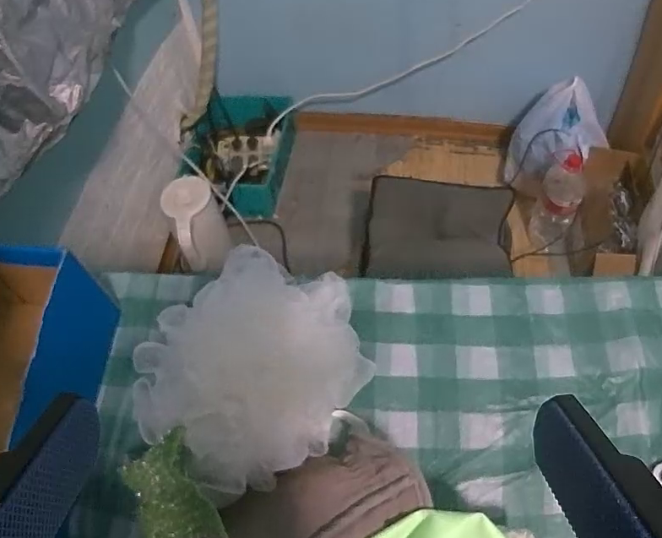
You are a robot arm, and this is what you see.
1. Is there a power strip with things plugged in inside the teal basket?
Yes, there is.
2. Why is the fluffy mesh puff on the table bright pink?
It isn't pink; it's white.
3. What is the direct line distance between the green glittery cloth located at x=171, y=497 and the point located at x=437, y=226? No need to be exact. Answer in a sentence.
The distance separating the green glittery cloth located at x=171, y=497 and the point located at x=437, y=226 is roughly 82 centimeters.
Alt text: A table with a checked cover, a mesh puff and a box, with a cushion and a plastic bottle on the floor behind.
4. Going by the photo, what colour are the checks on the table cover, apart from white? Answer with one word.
Green
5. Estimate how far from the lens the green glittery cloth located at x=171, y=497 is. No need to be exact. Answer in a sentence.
Measured from the camera, the green glittery cloth located at x=171, y=497 is 31 centimeters away.
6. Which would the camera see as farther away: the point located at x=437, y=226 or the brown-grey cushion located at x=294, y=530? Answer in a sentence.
Of the pair the point located at x=437, y=226 and the brown-grey cushion located at x=294, y=530, the one farther out is the point located at x=437, y=226.
